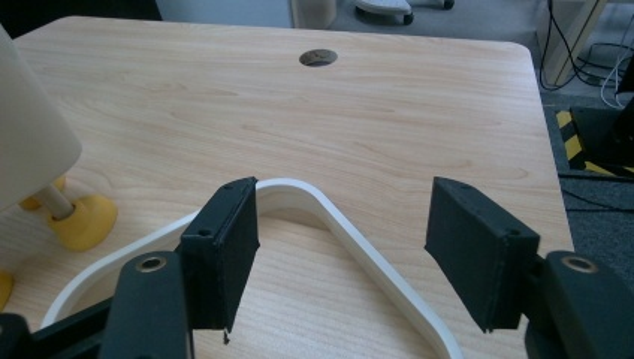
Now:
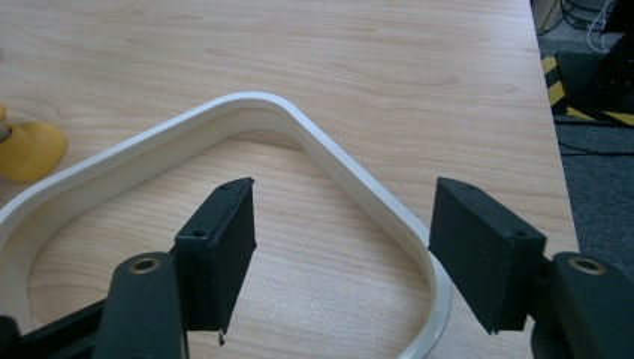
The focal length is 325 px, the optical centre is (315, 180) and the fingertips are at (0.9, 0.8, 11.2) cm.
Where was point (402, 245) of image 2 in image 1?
[422, 333]
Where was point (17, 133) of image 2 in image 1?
[79, 208]
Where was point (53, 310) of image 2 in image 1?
out of view
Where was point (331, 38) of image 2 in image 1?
[354, 117]
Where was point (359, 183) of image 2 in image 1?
[372, 263]
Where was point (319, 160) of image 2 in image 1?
[341, 241]
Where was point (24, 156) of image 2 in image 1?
[83, 227]
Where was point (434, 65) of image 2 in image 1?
[449, 147]
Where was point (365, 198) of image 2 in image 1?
[381, 280]
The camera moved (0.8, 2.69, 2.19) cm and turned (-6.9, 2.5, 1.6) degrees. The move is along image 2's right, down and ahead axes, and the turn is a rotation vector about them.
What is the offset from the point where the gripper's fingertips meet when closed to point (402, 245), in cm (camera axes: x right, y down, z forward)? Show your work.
Same point in image 1: (422, 333)
Lens distortion: small
Corrected for the turn = (422, 333) rotated by (6.9, -2.5, -1.6) degrees = (405, 283)
Disparity in y = 283 - 245 = 38 px
Pixels from centre = 283 - 180 = 103 px
Depth = (focal length * move down - pixels from centre * move ahead) / disparity = (325 * 2.69 - 103 * 2.19) / 38 = (874.25 - 225.57) / 38 = 648.68 / 38 = 17.1 cm
Right of the camera = (x - centre x) * depth / focal length = (402 - 315) * 17.1 / 325 = 4.6 cm
Down from the camera = (y - centre y) * depth / focal length = (245 - 180) * 17.1 / 325 = 3.4 cm
From the fingertips = (right, down, depth) - fingertips = (4.6, 3.4, 17.1) - (0.9, 0.8, 11.2) = (3.7, 2.6, 5.9) cm
If I closed now, would that point be between the fingertips? no
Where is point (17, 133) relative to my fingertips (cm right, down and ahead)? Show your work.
Same point in image 1: (79, 208)
Lens distortion: small
Corrected for the turn = (79, 208) rotated by (6.9, -2.5, -1.6) degrees = (58, 176)
Disparity in y = 176 - 133 = 43 px
Pixels from centre = 176 - 180 = -4 px
Depth = (focal length * move down - pixels from centre * move ahead) / disparity = (325 * 2.69 - (-4) * 2.19) / 43 = (874.25 - (-8.76)) / 43 = 883.01 / 43 = 20.5 cm
Right of the camera: about -19.0 cm
Down from the camera: about -2.9 cm
From the fingertips = (right, down, depth) - fingertips = (-19.0, -2.9, 20.5) - (0.9, 0.8, 11.2) = (-19.9, -3.7, 9.3) cm
If I closed now, would that point be between the fingertips? no
